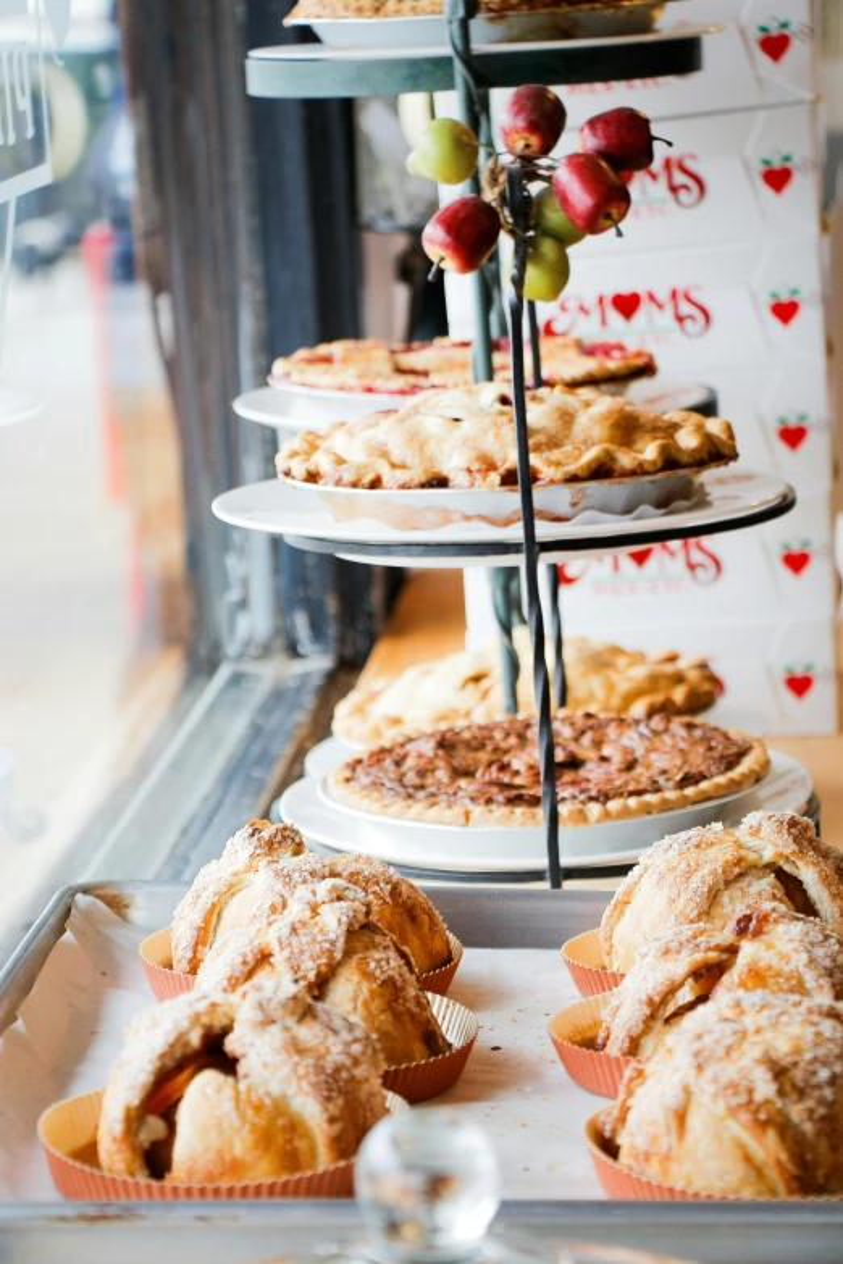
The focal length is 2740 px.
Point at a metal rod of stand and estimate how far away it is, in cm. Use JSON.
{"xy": [532, 531], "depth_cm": 126.4}
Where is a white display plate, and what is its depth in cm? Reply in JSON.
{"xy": [318, 523], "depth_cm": 135.2}
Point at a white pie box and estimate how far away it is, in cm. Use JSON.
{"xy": [733, 648], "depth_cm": 205.7}
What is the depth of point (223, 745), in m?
2.128
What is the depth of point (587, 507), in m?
1.327
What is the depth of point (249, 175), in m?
2.263
